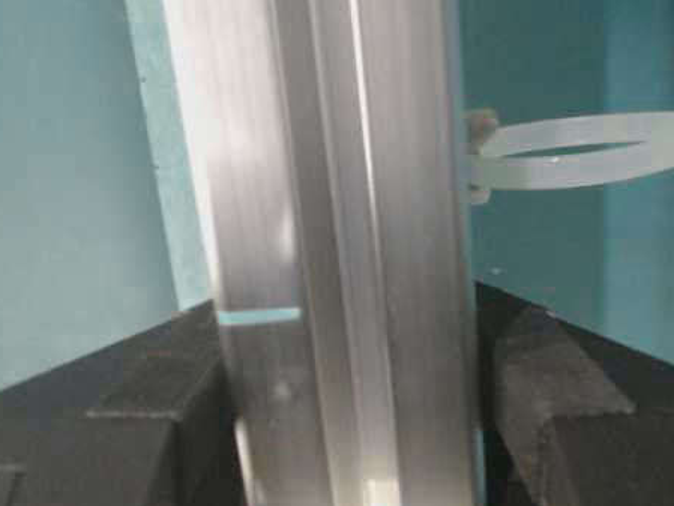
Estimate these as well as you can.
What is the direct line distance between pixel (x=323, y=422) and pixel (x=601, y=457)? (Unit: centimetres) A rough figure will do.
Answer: ~4 cm
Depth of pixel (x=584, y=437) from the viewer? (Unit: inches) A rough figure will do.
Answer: 3 in from the camera.
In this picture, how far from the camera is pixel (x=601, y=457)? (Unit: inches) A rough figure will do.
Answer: 3 in or so.
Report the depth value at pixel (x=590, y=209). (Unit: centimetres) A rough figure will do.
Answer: Somewhere near 23 cm.
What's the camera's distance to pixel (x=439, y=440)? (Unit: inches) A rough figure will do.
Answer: The depth is 5 in.
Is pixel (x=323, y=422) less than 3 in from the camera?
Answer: no
